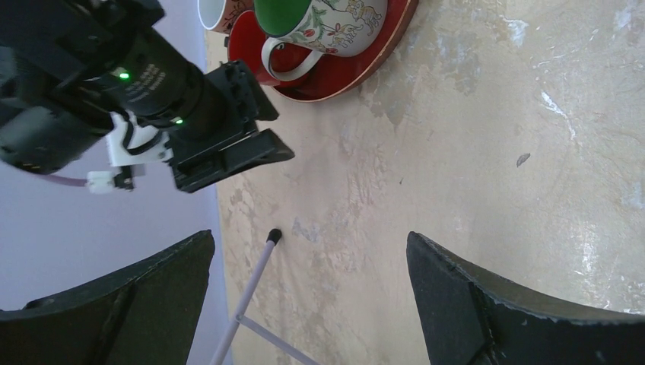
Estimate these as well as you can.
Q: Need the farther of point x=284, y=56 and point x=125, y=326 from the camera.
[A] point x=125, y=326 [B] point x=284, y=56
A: [B] point x=284, y=56
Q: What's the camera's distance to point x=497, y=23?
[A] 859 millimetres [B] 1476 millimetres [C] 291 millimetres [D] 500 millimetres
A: [C] 291 millimetres
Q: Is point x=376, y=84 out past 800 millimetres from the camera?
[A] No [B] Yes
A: [A] No
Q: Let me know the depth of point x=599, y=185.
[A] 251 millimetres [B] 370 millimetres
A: [A] 251 millimetres
